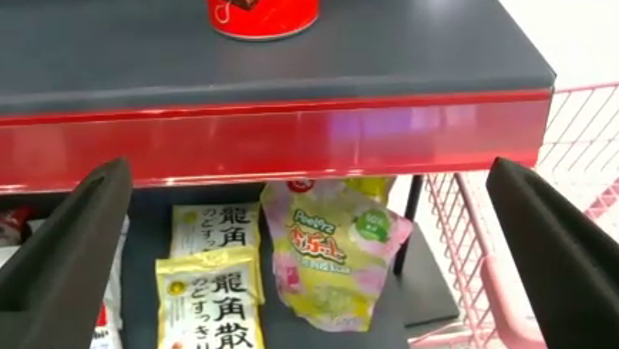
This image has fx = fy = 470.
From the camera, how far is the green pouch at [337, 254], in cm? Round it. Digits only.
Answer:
52
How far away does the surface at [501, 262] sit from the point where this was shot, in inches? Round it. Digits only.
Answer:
16
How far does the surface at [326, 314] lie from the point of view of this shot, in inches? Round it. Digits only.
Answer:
23
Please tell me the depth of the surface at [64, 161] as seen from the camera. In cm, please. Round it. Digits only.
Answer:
24
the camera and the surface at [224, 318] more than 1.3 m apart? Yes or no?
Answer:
No
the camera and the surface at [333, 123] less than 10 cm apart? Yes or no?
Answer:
No
